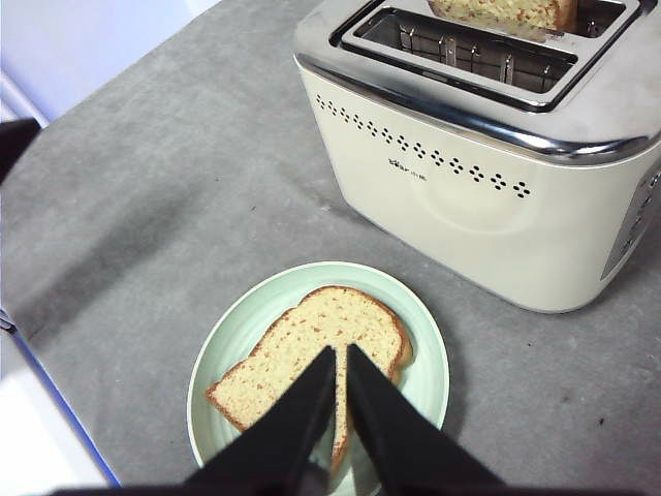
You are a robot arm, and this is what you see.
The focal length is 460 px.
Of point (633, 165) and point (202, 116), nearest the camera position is point (633, 165).
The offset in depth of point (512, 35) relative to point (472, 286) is -107 millimetres.
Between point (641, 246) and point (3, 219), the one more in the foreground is point (641, 246).
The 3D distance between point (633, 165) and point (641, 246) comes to 185 millimetres.
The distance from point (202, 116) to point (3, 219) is 281 millimetres.
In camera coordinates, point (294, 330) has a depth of 371 millimetres.
